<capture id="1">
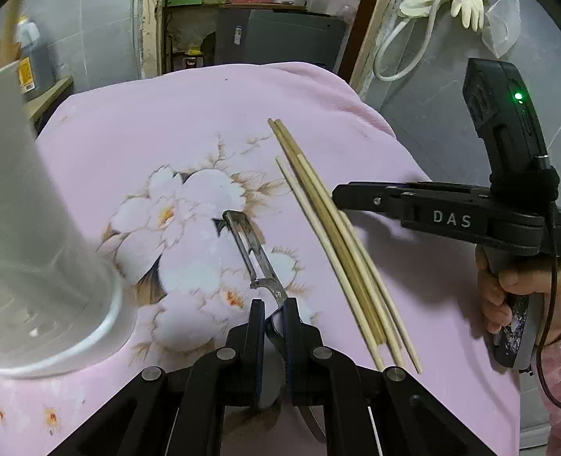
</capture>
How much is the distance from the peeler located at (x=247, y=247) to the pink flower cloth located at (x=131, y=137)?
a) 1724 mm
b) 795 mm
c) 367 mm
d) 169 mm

d)

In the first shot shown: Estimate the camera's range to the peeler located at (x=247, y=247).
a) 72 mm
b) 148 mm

b)

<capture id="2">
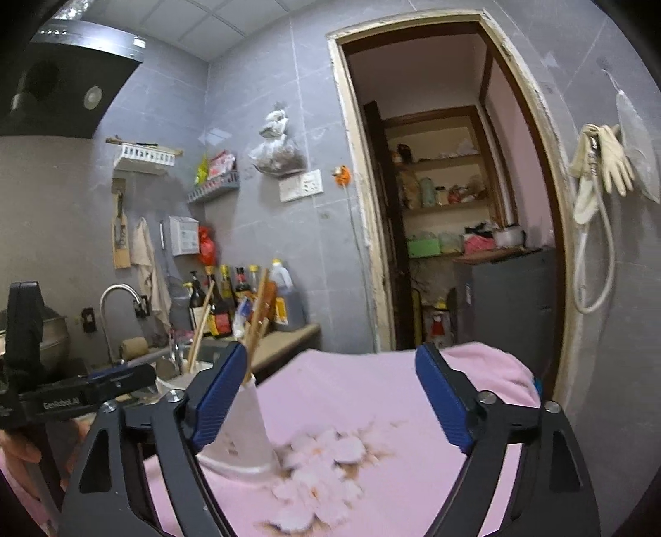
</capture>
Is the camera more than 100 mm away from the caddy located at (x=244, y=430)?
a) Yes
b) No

a)

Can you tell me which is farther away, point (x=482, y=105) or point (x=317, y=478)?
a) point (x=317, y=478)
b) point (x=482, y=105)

b)

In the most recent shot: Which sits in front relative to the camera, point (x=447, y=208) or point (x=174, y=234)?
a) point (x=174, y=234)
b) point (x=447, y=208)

a)

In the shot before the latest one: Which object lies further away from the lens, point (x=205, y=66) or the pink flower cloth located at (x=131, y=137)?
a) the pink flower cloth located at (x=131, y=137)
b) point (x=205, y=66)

b)

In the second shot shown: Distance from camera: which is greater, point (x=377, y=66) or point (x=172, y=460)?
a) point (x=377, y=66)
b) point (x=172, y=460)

a)

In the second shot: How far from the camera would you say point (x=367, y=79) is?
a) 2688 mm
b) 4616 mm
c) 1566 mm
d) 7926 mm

c)

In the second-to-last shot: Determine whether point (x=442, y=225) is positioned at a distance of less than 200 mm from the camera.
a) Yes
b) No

a)

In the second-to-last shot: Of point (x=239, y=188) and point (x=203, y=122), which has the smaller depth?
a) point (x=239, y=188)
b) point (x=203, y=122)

a)

